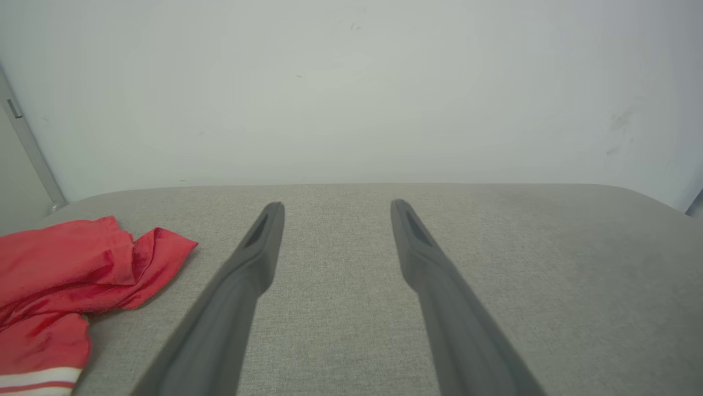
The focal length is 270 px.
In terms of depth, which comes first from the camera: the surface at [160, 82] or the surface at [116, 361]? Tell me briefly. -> That would be the surface at [116, 361].
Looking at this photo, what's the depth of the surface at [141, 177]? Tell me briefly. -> Maybe 0.588 m.
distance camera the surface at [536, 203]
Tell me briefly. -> Maybe 0.435 m.
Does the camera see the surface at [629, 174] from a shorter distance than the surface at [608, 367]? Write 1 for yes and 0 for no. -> 0
